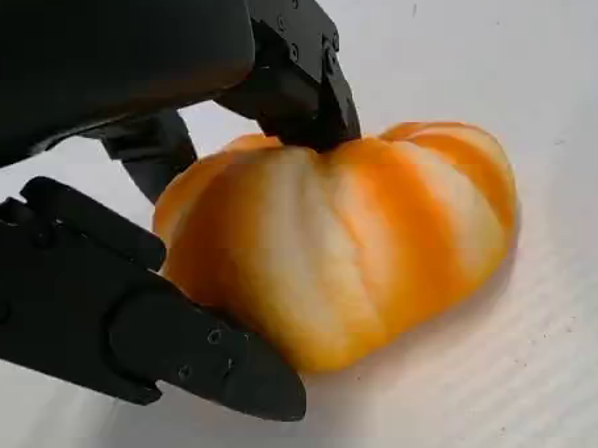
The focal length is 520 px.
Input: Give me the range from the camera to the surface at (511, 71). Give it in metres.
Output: 0.222 metres
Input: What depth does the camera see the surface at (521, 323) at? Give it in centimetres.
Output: 14.0 centimetres
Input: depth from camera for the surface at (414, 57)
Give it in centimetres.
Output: 25.7 centimetres
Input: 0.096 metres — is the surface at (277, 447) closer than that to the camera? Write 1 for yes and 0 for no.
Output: 0
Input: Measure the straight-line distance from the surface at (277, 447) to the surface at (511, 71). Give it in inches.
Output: 7.0 inches
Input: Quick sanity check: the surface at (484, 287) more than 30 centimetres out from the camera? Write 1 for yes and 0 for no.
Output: 0
